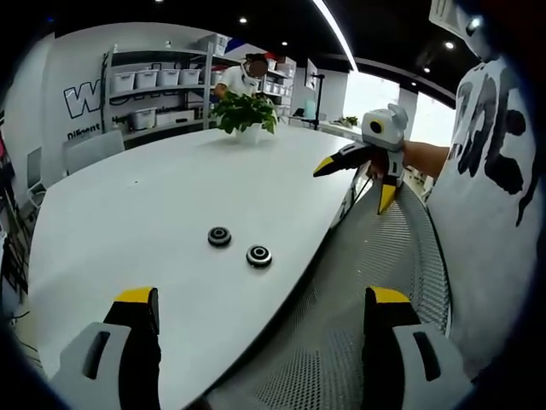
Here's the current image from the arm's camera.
> How far is the surface at 222,345 from where the picture was taken?
around 0.18 m
> which is nearer, the surface at 378,84 or the surface at 196,62
the surface at 196,62
> What's the distance to the surface at 162,190 from the camera position?
around 0.48 m
> Who is nearer to the camera, the surface at 203,129 or the surface at 364,75?
the surface at 203,129
> how far is the surface at 364,75 from the surface at 203,129 in real life
around 4.69 m
> camera to the surface at 379,107 distance pls
around 3.85 m
